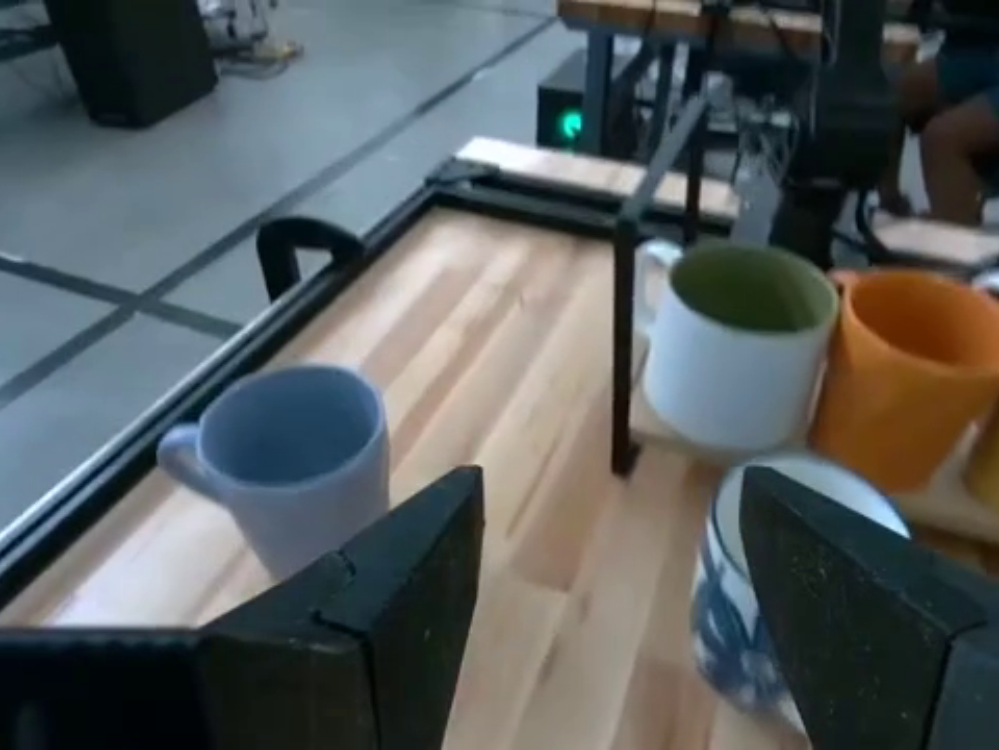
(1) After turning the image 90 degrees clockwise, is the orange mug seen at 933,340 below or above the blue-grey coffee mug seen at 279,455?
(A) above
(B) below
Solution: B
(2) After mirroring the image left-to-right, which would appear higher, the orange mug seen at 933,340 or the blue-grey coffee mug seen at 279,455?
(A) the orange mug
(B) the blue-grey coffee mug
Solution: A
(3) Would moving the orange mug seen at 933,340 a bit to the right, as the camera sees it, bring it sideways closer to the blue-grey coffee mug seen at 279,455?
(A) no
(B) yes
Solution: A
